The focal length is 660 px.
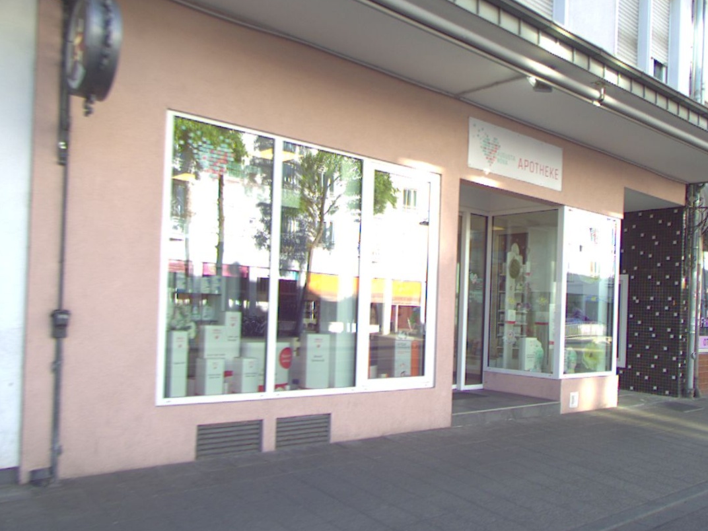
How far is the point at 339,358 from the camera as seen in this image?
635 cm

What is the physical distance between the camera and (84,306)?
4.71 m

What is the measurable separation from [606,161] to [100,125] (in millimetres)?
7187

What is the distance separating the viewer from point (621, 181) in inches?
384

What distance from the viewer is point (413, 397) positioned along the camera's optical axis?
6820 millimetres

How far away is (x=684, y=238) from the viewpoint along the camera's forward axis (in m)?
11.3

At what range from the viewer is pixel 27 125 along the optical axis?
179 inches

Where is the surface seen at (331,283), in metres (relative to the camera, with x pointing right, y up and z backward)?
(-0.21, -0.17, -6.43)

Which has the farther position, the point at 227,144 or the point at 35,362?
the point at 227,144

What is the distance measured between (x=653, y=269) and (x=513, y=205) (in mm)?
4447

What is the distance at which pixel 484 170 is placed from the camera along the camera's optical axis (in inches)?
301

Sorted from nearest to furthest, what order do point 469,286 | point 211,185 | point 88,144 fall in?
1. point 88,144
2. point 469,286
3. point 211,185

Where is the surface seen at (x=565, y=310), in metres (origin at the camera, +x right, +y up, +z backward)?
(3.14, -0.65, -9.74)

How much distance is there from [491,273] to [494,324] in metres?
1.90

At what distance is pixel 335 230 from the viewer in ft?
21.2

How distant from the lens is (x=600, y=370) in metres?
9.33

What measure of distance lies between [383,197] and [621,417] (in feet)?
13.6

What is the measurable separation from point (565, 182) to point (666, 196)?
3.22 m

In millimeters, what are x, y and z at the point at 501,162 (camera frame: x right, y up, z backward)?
(1745, 1164, -7849)

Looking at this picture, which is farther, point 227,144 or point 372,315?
point 372,315

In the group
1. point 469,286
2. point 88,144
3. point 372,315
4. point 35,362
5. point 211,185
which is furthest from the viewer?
point 211,185

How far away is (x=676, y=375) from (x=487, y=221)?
4478 millimetres

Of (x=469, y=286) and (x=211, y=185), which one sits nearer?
(x=469, y=286)
